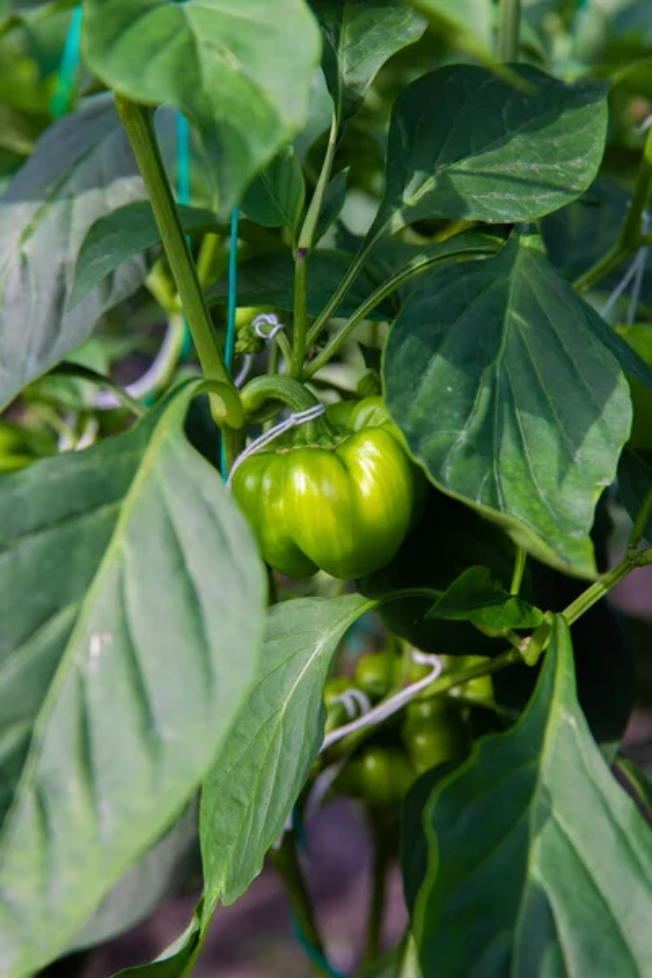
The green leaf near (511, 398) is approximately 3.0 inches in width.
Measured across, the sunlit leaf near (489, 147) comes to 2.4 inches.
